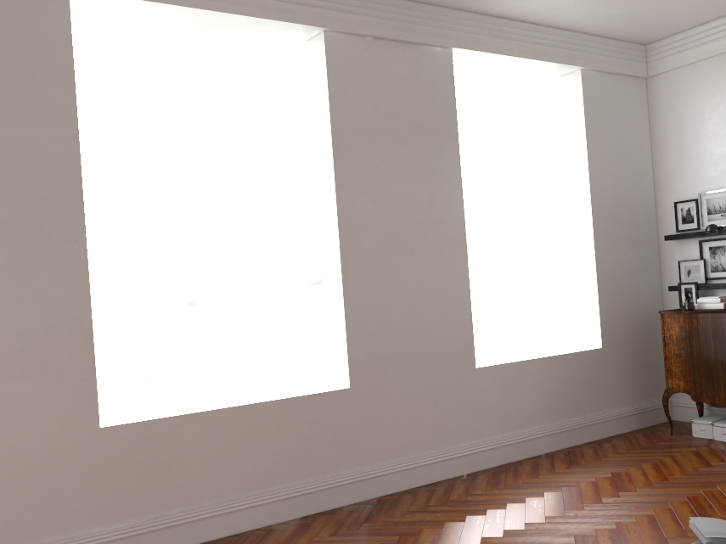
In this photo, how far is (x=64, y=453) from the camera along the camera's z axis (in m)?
4.70

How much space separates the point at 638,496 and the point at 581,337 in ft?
8.10

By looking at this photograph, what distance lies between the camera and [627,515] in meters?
4.92

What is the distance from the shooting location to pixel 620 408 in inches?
293

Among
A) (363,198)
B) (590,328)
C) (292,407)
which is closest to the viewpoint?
(292,407)

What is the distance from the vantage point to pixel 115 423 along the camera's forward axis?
4.96 m

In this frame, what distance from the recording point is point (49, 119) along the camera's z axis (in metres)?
4.77

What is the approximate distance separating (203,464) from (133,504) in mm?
506

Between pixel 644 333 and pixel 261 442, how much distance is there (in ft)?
14.3

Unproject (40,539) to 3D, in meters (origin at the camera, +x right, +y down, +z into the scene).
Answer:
(-1.94, 1.61, 4.60)

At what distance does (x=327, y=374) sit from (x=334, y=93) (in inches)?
525

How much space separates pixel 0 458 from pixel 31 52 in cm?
247

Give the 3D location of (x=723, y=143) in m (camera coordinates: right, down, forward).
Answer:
(3.52, -1.26, 7.23)

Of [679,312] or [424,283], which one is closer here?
[424,283]

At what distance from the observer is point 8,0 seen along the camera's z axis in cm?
469

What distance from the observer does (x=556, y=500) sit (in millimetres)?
5384

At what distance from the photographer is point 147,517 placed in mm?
4937

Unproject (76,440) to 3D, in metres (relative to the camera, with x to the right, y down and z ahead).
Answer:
(-1.78, 1.05, 4.74)

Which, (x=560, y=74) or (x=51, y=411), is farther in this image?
(x=560, y=74)

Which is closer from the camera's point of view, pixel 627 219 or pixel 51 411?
pixel 51 411

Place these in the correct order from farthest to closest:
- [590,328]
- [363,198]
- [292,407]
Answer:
1. [590,328]
2. [363,198]
3. [292,407]

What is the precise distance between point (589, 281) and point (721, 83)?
229cm

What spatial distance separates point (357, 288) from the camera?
5.89 metres
